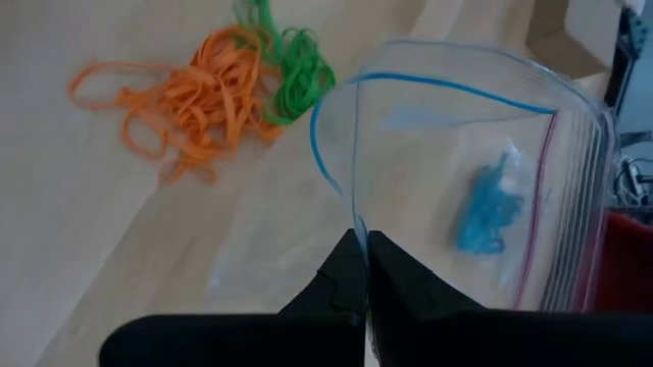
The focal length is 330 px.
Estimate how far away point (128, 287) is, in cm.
24.4
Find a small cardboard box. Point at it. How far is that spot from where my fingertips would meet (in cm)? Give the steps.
Where the fingertips would meet: at (362, 240), depth: about 10.9 cm
Small cardboard box: at (574, 24), depth: about 41.9 cm
Ahead = object depth - fingertip depth = 41.9 - 10.9 = 31.0 cm
Right of the fingertips: about 30.3 cm
Down from the fingertips: about -22.3 cm
Distance = sqrt(ahead^2 + right^2 + down^2) = sqrt(31.0^2 + 30.3^2 + (-22.3)^2) = 48.7 cm
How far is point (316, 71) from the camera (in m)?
0.306
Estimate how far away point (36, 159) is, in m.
0.226
